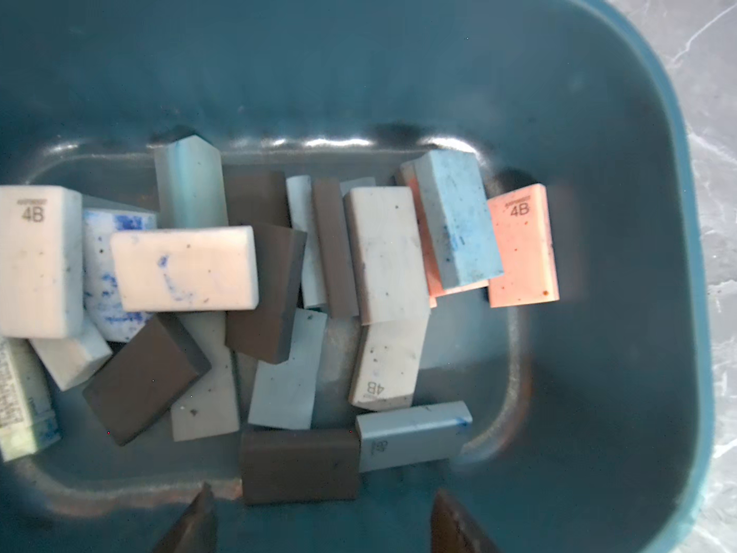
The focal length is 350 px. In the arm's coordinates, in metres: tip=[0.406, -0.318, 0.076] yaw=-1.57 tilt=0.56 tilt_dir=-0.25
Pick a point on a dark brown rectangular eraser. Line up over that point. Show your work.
Dark brown rectangular eraser: pixel (297, 464)
Going straight down, the gripper lands at: (312, 462)
Error right in the picture ≈ -0.005 m
Error up in the picture ≈ -0.001 m
Picture right, in the arm's axes = (cos(yaw), sin(yaw)) = (cos(-1.57), sin(-1.57)) = (0.001, -1.000)
Picture up, in the arm's axes = (-sin(yaw), cos(yaw)) = (1.000, 0.001)
Move = error right * picture right + error up * picture up = -0.005 * (0.001, -1.000) + (-0.001) * (1.000, 0.001) = (-0.001, 0.005) m
Target = tip + move = (0.406, -0.318) + (-0.001, 0.005) = (0.405, -0.313) m
Distance to move = sqrt((-0.001)^2 + 0.005^2) = 0.005 m
Lined up already (within 0.02 m)? 0.005 < 0.02, so yes
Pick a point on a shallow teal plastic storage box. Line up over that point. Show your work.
Shallow teal plastic storage box: pixel (625, 381)
Going straight down, the gripper lands at: (312, 462)
Error right in the picture ≈ 0.104 m
Error up in the picture ≈ 0.028 m
Picture right, in the arm's axes = (cos(yaw), sin(yaw)) = (cos(-1.57), sin(-1.57)) = (0.001, -1.000)
Picture up, in the arm's axes = (-sin(yaw), cos(yaw)) = (1.000, 0.001)
Move = error right * picture right + error up * picture up = 0.104 * (0.001, -1.000) + 0.028 * (1.000, 0.001) = (0.028, -0.104) m
Target = tip + move = (0.406, -0.318) + (0.028, -0.104) = (0.434, -0.422) m
Distance to move = sqrt(0.028^2 + (-0.104)^2) = 0.108 m
Lined up already (within 0.02 m)? 0.108 >= 0.02, so no
